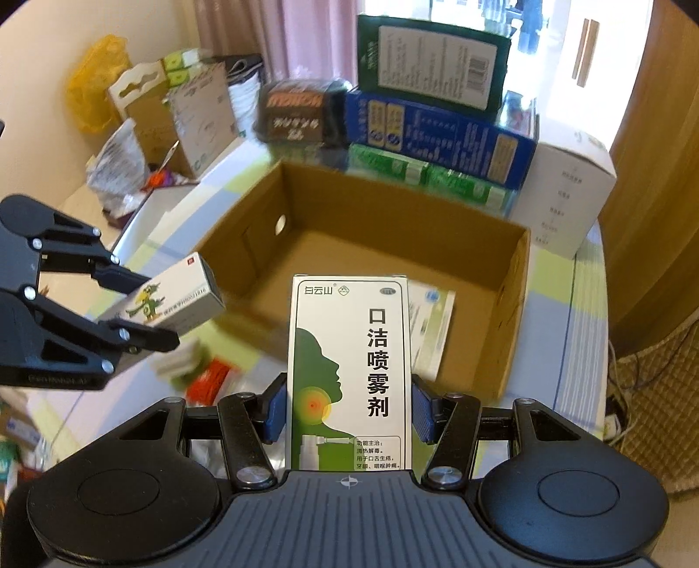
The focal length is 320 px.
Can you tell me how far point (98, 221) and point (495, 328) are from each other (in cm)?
140.4

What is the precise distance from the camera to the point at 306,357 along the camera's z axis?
13.1 cm

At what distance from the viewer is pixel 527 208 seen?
0.436m

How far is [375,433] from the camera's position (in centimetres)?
12.0

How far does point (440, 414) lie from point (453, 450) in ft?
0.114

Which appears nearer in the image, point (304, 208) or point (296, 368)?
point (296, 368)

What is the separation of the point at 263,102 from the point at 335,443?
55.6cm

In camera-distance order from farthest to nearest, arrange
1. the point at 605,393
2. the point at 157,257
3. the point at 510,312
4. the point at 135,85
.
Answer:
1. the point at 135,85
2. the point at 157,257
3. the point at 605,393
4. the point at 510,312

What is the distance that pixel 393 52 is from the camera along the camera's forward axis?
0.332 meters

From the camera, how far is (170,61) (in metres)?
0.995

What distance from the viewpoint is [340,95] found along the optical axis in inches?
18.16

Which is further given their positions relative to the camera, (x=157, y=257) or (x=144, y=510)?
(x=157, y=257)

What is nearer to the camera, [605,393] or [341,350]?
[341,350]

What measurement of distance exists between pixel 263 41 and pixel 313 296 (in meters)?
1.693

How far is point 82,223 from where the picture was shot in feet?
0.539

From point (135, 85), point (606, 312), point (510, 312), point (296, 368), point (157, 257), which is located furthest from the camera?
point (135, 85)

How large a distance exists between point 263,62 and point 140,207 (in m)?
1.007

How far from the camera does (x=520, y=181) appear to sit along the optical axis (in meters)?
0.396

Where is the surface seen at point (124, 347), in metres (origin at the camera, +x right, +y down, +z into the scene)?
(-0.126, 0.026, 0.151)

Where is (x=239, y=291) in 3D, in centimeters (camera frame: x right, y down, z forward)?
(-14.9, -1.2, 43.2)

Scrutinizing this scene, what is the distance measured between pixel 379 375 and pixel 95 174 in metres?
1.284

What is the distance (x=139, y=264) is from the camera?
49.5 cm

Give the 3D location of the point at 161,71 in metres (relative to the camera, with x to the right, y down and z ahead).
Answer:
(-0.882, -1.085, 1.071)
